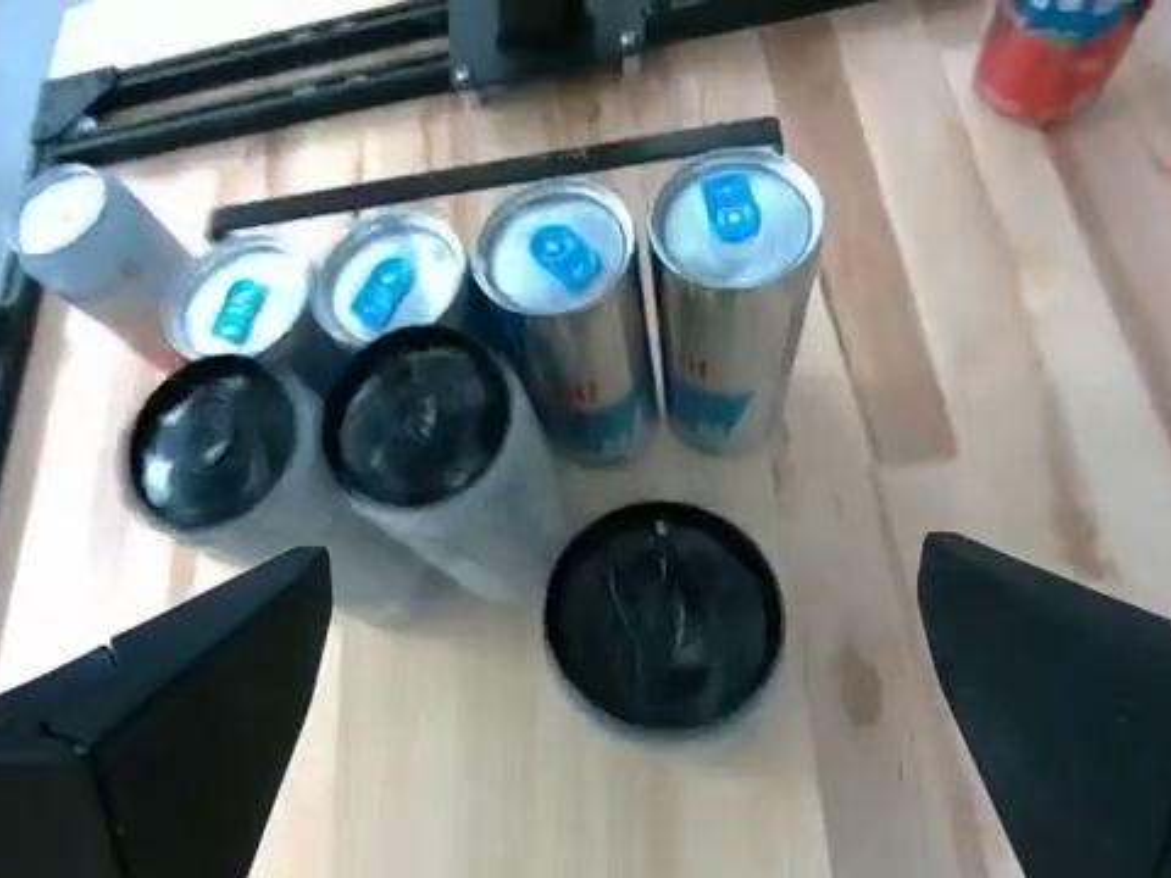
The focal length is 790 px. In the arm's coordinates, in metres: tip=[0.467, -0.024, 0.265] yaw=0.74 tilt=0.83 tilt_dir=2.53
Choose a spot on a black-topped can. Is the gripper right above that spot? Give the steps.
Black-topped can: at (667, 608)
Going straight down, the gripper lands at: (655, 674)
Offset right in the image ≈ 0.004 m
Offset up in the image ≈ 0.014 m
Image right, in the arm's axes = (cos(yaw), sin(yaw)) = (cos(0.74), sin(0.74)) = (0.738, 0.674)
Image up, in the arm's axes = (-sin(yaw), cos(yaw)) = (-0.674, 0.738)
Move = offset right × image right + offset up × image up = 0.004 × (0.738, 0.674) + 0.014 × (-0.674, 0.738) = (-0.006, 0.013) m
Target = tip + move = (0.467, -0.024) + (-0.006, 0.013) = (0.461, -0.011) m
Length of the move = √((-0.006)² + 0.013²) = 0.014 m
Lined up (within 0.02 m)? 0.014 < 0.02, so yes
